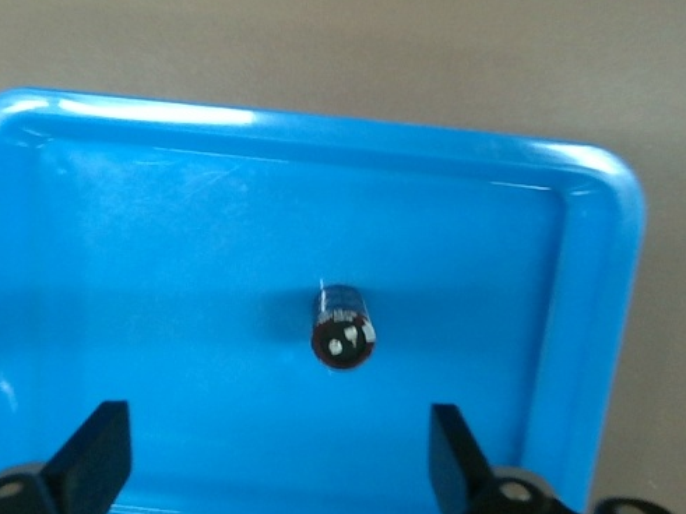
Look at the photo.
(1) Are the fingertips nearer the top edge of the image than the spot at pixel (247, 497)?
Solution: yes
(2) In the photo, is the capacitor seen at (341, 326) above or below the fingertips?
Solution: above
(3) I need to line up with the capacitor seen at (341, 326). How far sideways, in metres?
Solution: right: 0.023 metres
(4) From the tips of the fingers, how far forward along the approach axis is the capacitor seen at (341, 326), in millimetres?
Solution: about 89 millimetres
